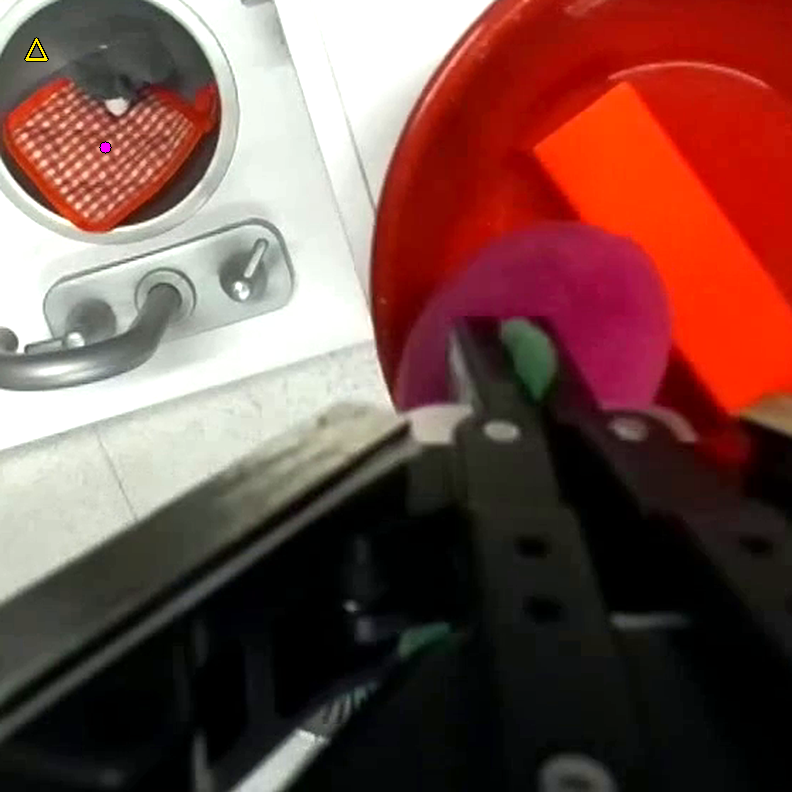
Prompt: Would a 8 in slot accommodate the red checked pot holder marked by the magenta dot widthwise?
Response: yes

